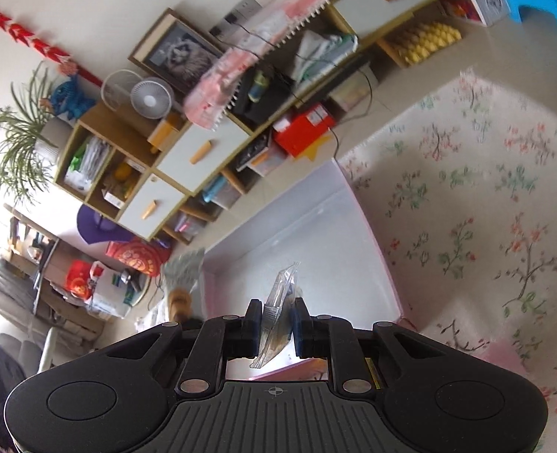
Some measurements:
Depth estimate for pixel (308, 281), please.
approx. 28.1 cm
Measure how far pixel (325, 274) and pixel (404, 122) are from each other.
approx. 20.7 cm
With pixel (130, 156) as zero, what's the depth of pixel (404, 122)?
approx. -69.2 cm
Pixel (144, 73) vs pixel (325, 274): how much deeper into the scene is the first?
approx. 70.5 cm
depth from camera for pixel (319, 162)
approx. 95.9 cm
